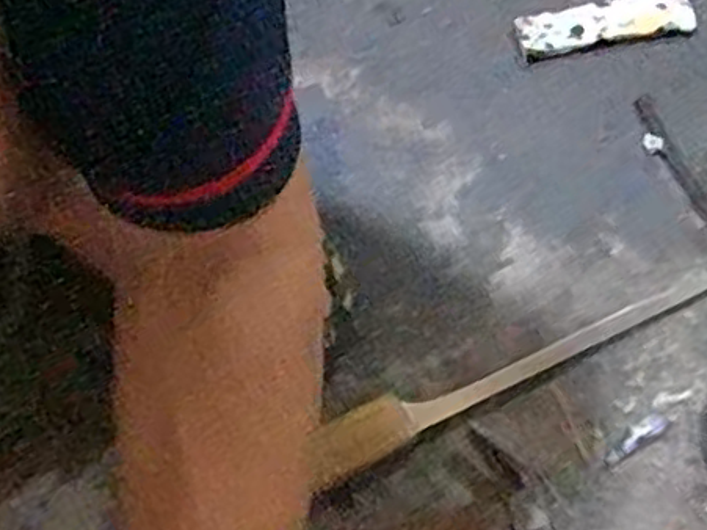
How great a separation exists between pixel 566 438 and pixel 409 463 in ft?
0.308

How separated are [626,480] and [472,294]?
14.5 centimetres

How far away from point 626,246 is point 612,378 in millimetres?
86

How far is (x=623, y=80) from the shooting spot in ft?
2.063

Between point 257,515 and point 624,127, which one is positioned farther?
point 624,127

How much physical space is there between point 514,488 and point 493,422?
50 mm

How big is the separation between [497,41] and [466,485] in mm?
316

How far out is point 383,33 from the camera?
68.9 cm

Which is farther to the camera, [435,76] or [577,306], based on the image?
[435,76]

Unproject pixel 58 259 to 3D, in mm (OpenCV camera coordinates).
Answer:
(-172, -5, 569)

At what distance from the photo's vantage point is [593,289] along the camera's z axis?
578mm

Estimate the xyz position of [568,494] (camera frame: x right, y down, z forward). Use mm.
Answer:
(126, 133, 539)

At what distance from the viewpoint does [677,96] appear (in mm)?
617

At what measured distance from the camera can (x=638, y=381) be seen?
1.808ft

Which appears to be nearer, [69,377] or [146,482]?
[146,482]

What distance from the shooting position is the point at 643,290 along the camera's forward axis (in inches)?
22.62

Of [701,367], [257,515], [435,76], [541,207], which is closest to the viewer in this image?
[257,515]

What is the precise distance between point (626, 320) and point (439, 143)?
176 millimetres

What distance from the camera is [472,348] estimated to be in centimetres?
57.3

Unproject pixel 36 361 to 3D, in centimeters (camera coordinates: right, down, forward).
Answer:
(-18.2, 5.5, 57.1)

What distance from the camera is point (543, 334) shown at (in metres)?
0.573

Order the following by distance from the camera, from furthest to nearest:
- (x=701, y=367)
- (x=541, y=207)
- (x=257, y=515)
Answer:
(x=541, y=207) → (x=701, y=367) → (x=257, y=515)

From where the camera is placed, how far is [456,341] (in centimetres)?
57.5
